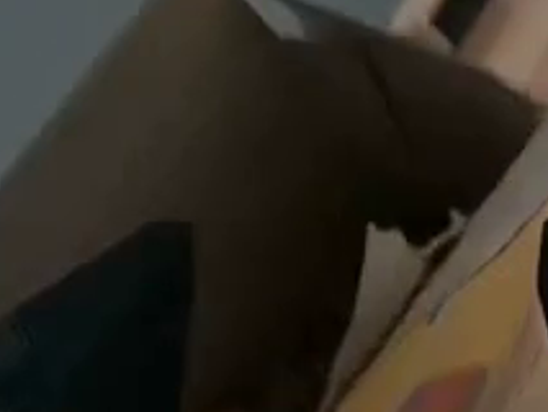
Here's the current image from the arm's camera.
Distance (the surface at (528,359), the surface at (438,29)) ... 0.18m
depth of the surface at (528,359) ... 0.41m
distance camera to the surface at (63,299) ... 0.08m
the surface at (91,402)-the surface at (438,29) closer to camera ... The surface at (91,402)
